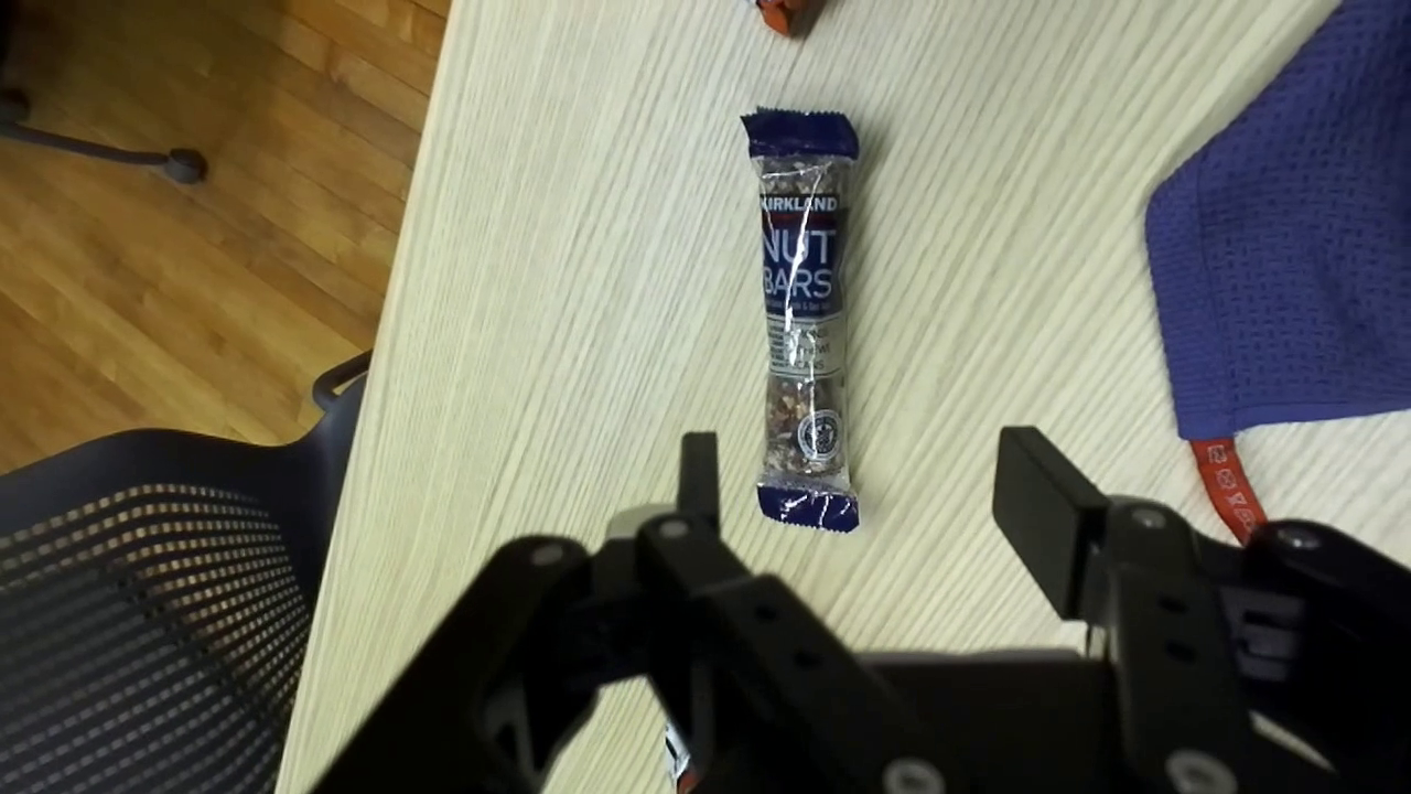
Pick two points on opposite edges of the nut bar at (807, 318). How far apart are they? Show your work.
True size ≈ 16.2 cm
Edges: (799, 112), (816, 528)
Size in pixels = √((816 − 799)² + (528 − 112)²) = 416 px
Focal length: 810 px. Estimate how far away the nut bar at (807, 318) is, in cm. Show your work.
Depth = focal length × true size / size in pixels = 810 × 16.2 / 416 = 31.5 cm
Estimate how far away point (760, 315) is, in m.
0.34
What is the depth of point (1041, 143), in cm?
28.0
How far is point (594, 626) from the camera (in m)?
0.12
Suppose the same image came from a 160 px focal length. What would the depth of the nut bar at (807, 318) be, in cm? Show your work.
Depth = focal length × true size / size in pixels = 160 × 16.2 / 416 = 6.2 cm
